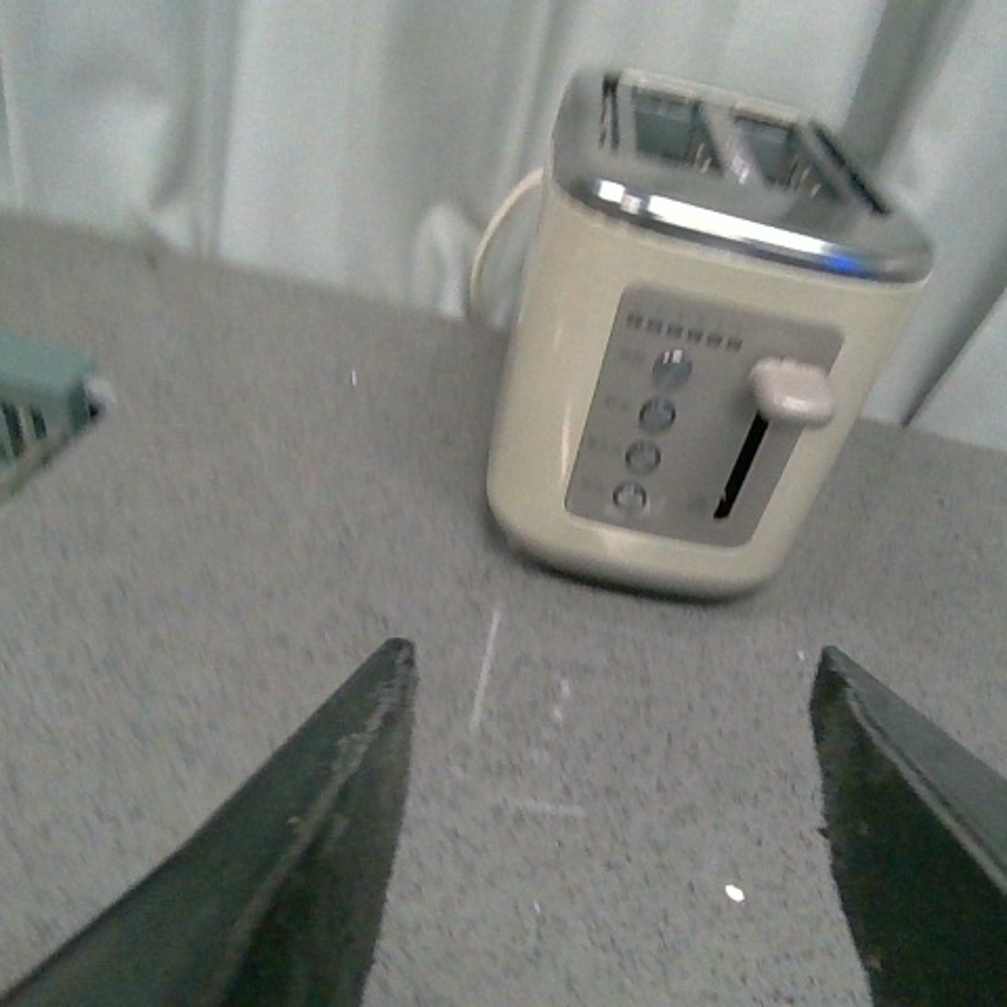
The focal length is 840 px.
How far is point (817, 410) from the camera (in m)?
0.292
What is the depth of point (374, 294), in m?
0.615
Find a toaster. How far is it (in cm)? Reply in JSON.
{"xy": [726, 277], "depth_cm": 29.4}
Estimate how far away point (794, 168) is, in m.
0.413
